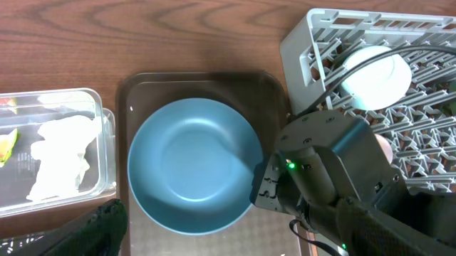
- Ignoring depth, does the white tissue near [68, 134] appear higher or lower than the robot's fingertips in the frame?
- Higher
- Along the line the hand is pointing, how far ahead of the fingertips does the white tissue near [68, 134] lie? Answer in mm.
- 219mm
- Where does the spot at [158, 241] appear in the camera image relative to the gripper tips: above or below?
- Below
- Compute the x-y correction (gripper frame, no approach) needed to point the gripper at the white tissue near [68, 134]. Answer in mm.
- Left: 230mm / down: 79mm
